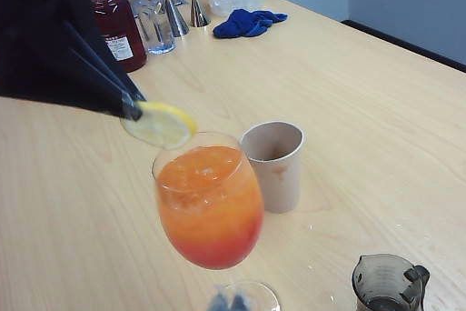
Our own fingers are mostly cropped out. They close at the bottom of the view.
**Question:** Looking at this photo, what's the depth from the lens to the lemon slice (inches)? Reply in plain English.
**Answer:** Its depth is about 11.2 inches.

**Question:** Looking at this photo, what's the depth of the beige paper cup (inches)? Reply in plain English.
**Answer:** Its depth is about 20.2 inches.

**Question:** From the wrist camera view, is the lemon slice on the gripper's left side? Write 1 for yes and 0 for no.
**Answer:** 1

